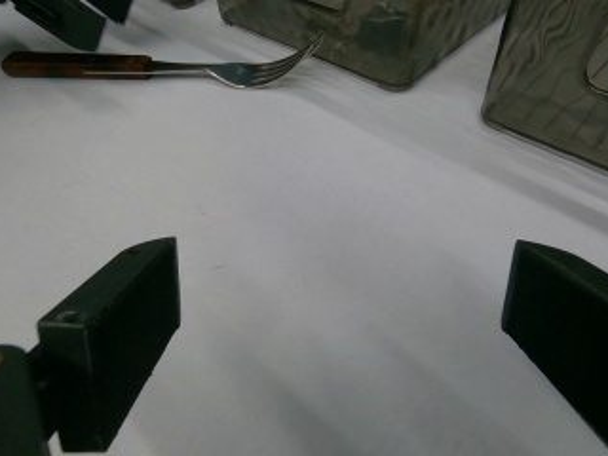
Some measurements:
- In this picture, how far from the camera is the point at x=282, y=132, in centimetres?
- About 20.0 cm from the camera.
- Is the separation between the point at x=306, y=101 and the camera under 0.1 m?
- No
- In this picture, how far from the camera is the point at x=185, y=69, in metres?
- Looks like 0.237 m.
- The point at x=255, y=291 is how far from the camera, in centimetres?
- 14.6 cm or so.
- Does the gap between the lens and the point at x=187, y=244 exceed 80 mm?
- Yes
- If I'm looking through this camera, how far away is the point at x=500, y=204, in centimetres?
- Around 16.1 cm.
